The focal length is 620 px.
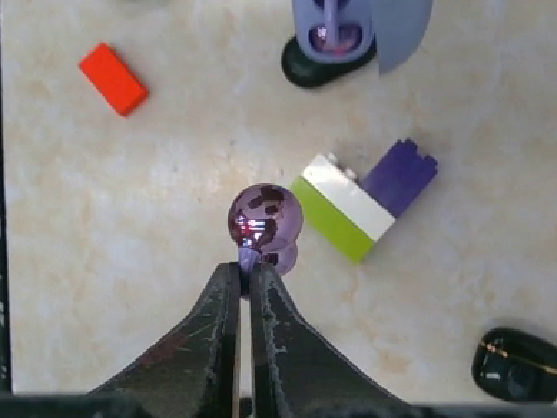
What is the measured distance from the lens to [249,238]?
0.484 feet

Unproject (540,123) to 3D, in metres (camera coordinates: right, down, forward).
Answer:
(0.169, -0.055, 0.402)

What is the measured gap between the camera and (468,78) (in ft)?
1.344

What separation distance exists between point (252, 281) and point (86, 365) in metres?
0.358

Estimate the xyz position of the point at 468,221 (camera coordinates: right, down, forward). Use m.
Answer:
(0.124, 0.008, 0.408)

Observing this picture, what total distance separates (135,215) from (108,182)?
0.032 m

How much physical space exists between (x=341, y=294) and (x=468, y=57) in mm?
179

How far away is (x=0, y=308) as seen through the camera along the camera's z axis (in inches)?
17.97

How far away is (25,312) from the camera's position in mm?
455

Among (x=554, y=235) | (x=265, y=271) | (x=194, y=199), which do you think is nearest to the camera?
(x=265, y=271)

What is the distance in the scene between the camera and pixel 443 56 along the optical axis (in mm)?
412

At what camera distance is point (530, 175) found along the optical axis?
40.3 centimetres

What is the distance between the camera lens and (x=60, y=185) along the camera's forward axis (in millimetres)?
453

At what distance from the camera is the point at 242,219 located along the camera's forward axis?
14.9 centimetres

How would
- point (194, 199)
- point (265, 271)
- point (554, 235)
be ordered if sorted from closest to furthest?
point (265, 271) < point (554, 235) < point (194, 199)

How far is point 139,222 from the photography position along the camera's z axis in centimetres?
44.3

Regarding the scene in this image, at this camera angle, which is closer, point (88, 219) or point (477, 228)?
point (477, 228)

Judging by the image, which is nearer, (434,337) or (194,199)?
(434,337)

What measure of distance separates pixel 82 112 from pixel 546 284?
34.1 cm

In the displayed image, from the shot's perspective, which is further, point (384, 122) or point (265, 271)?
point (384, 122)

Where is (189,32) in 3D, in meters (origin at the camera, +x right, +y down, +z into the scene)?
(-0.064, -0.127, 0.440)

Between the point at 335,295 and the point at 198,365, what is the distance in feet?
1.116

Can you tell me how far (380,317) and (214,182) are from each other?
146 millimetres
